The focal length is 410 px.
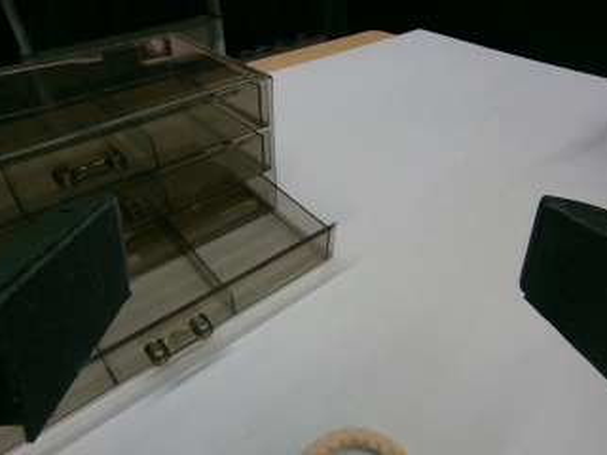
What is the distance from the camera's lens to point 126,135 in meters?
0.214

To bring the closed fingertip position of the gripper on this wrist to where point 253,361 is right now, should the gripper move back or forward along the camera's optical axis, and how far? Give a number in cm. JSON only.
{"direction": "forward", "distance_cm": 11.1}

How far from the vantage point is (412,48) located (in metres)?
0.638

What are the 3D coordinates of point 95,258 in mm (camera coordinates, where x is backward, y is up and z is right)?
(-79, -6, -40)

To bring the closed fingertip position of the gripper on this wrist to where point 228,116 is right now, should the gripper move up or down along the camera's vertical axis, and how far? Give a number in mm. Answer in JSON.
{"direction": "up", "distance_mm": 70}

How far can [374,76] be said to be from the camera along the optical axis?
0.545 meters

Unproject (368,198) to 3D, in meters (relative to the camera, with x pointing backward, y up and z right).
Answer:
(-0.336, 0.024, 0.053)

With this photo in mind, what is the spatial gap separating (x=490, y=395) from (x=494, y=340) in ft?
0.115

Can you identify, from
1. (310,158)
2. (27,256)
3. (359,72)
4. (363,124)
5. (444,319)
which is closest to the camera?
(27,256)

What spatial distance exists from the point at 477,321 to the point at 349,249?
0.093m

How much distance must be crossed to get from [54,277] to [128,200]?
17.5cm

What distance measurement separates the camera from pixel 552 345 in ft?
0.755

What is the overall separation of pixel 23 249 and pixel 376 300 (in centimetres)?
21.3

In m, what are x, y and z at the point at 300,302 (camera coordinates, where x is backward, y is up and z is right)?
(-0.254, -0.046, -0.002)

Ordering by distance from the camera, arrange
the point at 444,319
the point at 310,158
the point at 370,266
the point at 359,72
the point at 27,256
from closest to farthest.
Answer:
the point at 27,256
the point at 444,319
the point at 370,266
the point at 310,158
the point at 359,72

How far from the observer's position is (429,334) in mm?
236

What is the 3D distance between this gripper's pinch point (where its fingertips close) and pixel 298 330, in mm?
139

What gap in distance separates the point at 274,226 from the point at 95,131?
137 millimetres

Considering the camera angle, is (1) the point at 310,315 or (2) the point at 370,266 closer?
(1) the point at 310,315

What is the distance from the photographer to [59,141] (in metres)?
0.195

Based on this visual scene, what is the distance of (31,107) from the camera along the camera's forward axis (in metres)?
0.283

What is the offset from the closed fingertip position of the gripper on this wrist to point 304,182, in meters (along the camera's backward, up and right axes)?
(-0.241, 0.040, -0.007)

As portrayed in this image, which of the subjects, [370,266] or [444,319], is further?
[370,266]

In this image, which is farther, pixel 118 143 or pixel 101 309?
pixel 118 143

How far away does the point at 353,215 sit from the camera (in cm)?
31.9

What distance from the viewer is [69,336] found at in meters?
0.070
